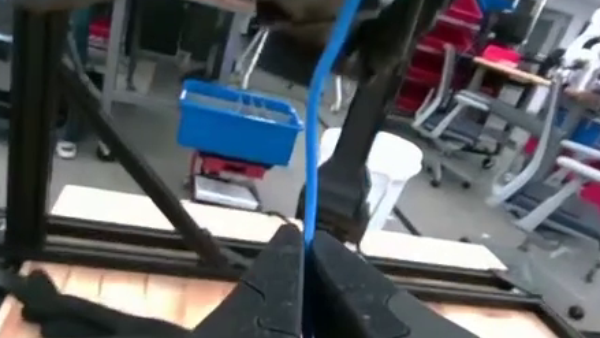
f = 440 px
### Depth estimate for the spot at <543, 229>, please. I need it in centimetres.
approximately 211.8 cm

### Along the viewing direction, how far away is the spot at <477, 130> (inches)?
approximately 144.6 in

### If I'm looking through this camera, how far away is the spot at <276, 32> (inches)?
approximately 8.8 in

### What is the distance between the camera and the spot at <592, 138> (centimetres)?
approximately 307.2 cm

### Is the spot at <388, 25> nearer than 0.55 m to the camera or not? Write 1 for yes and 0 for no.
1

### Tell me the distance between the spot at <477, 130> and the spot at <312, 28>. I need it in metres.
approximately 3.739 m

